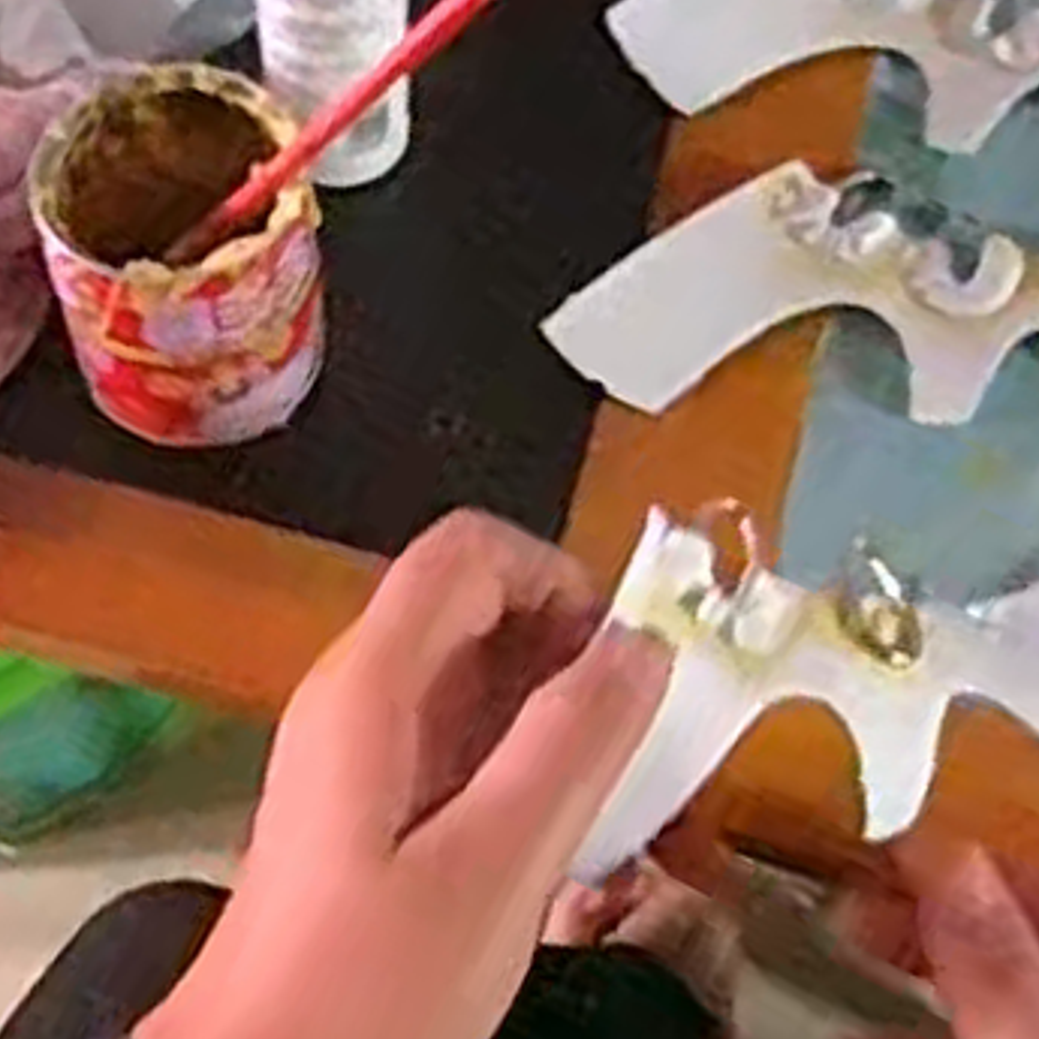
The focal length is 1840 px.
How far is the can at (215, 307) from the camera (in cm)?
44.5
